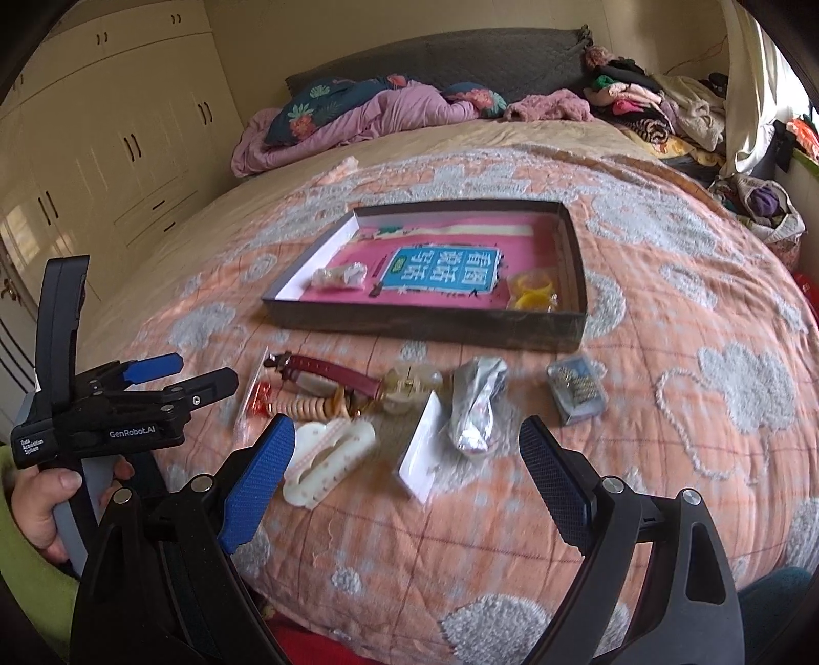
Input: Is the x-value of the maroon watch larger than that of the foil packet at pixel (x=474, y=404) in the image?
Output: no
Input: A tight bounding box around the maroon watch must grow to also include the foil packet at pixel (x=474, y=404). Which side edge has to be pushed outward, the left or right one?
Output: right
